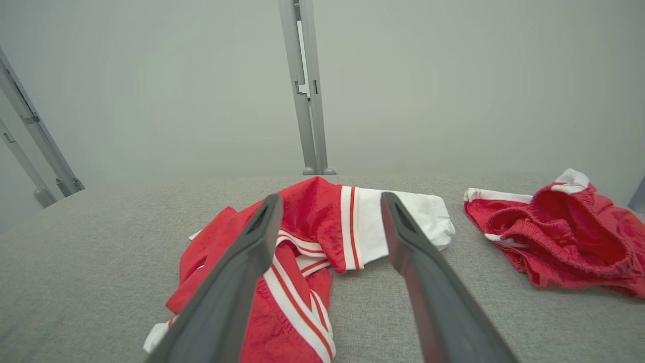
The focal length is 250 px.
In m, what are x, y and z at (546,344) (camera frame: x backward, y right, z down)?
(-0.184, 0.175, 0.128)

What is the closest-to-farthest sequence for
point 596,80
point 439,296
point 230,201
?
point 439,296
point 230,201
point 596,80

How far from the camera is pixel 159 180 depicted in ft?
1.778

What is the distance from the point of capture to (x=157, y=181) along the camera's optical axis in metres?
0.544

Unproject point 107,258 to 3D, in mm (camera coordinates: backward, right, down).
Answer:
(-316, -281, 102)

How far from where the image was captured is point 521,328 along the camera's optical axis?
196 mm

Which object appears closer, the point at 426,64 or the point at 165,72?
the point at 426,64

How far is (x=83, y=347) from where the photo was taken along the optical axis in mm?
219

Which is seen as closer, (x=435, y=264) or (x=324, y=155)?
(x=435, y=264)

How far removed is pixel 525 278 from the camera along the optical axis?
0.772 feet

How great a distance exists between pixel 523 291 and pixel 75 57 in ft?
3.930

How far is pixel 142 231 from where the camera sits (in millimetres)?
358

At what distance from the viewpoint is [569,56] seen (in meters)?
0.539

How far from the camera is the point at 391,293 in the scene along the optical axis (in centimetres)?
23.5

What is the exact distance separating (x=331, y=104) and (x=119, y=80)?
0.674 m

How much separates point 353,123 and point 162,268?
56.3 centimetres

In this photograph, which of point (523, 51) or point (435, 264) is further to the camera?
point (523, 51)

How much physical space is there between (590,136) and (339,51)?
2.233 feet

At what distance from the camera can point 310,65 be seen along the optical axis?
0.649 metres

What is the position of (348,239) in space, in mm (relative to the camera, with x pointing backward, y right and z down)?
(-256, 27, 61)

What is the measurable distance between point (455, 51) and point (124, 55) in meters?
0.919

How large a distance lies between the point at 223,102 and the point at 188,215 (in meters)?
0.470

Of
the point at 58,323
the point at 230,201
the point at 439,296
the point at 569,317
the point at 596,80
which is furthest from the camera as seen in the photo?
the point at 596,80
